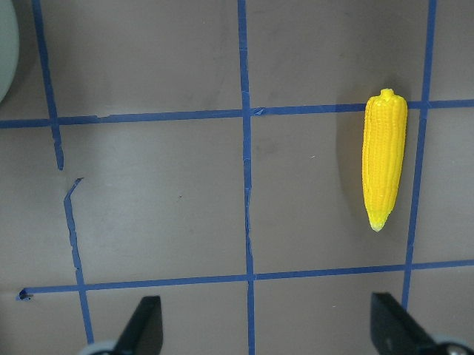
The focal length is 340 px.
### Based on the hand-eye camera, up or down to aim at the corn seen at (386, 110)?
Up

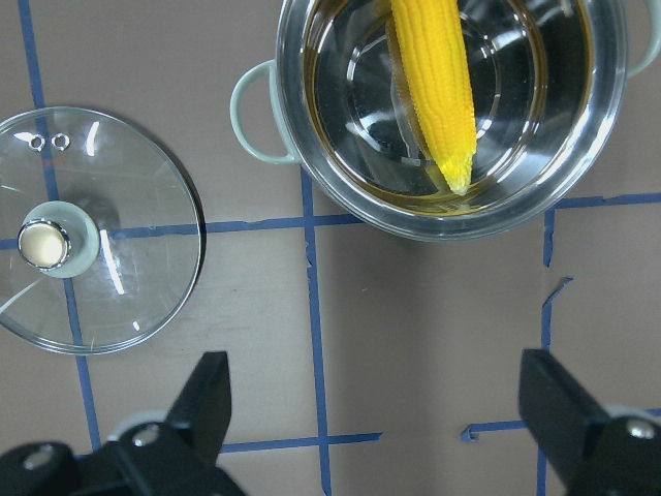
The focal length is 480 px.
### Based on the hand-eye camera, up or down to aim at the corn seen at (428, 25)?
Up

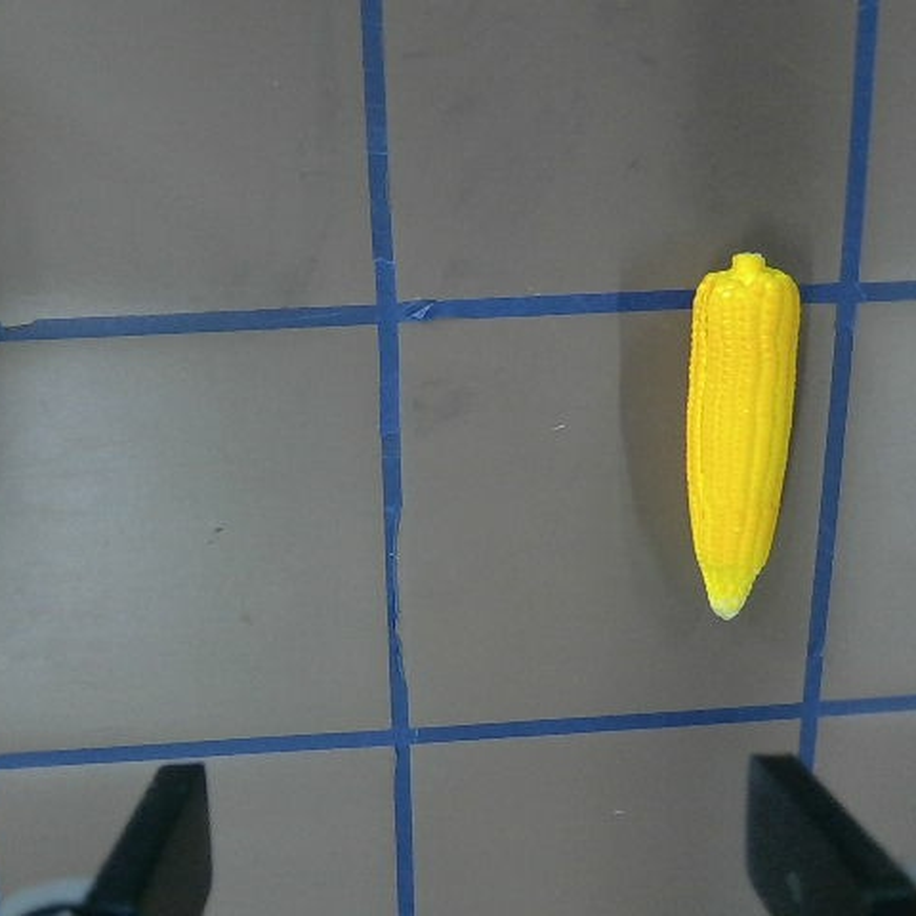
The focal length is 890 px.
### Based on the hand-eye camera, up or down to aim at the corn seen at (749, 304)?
Up

